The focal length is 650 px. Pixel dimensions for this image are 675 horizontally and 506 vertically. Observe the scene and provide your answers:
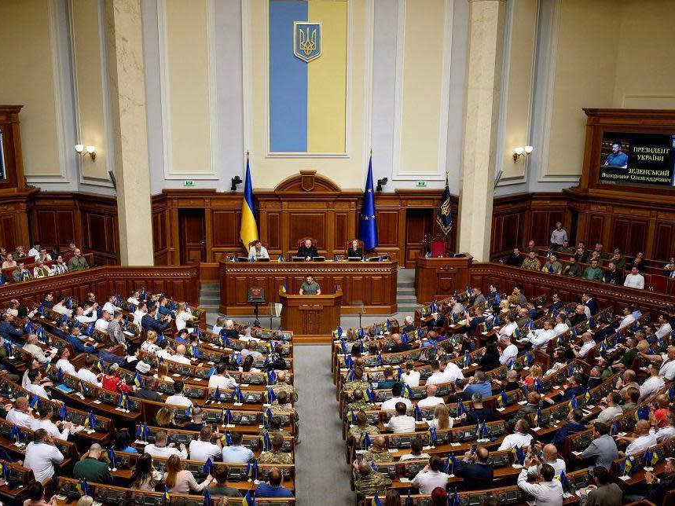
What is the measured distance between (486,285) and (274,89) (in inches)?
328

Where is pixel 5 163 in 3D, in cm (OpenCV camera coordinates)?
(-960, -258, 1837)

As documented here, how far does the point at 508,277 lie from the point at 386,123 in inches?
229

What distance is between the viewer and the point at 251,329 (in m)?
13.2

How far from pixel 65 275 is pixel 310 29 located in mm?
9729

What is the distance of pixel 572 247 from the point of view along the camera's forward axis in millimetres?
20388

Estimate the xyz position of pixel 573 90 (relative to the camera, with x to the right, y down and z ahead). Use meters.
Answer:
(7.14, -4.92, 20.07)

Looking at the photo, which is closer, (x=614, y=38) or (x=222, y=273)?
(x=222, y=273)

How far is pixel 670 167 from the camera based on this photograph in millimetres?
18187

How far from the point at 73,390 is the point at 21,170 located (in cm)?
1080

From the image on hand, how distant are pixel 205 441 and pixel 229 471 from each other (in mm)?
530

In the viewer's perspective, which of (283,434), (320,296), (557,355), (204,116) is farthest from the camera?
(204,116)

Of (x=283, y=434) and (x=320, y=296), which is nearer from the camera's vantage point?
(x=283, y=434)

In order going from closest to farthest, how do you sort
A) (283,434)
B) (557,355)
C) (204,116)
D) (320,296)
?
(283,434) → (557,355) → (320,296) → (204,116)

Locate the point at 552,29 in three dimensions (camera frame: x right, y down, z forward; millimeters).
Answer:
(6347, -6628, 19583)

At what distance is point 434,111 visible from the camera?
770 inches

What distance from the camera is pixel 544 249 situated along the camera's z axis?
1957cm

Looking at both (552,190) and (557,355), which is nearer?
(557,355)

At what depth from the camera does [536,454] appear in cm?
826

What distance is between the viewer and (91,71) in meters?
17.9

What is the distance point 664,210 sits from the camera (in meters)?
18.2

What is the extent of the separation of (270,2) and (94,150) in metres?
6.61

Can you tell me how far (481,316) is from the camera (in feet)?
47.0
